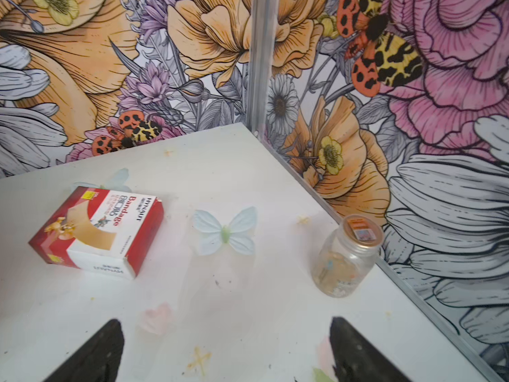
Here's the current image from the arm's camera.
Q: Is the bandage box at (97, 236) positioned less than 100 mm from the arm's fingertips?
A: Nope
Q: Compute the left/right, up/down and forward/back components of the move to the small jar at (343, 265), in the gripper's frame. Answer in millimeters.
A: The gripper should go 123 mm to the right, 79 mm down and 123 mm forward.
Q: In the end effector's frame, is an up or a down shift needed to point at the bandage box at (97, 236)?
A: The gripper should go down.
